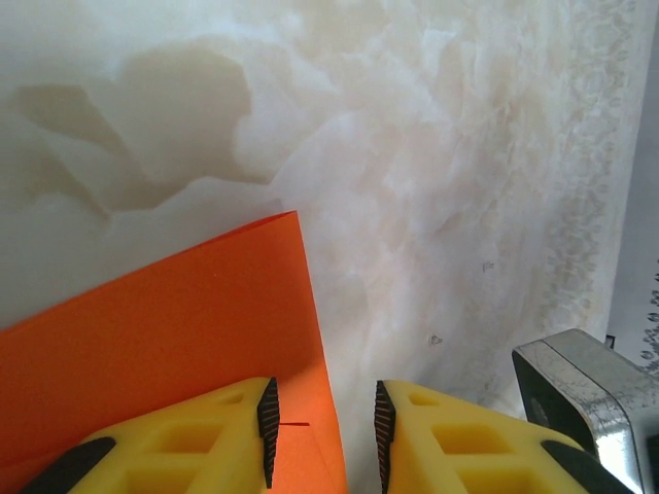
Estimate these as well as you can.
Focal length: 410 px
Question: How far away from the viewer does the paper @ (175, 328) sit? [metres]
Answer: 0.075 m

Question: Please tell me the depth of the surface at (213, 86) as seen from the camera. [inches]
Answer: 3.0 in

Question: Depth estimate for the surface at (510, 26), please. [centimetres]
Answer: 17.0 cm

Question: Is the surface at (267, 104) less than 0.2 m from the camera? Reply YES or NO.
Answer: YES

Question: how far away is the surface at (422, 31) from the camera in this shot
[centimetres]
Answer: 12.4 cm

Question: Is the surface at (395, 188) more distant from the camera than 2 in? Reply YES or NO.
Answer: YES

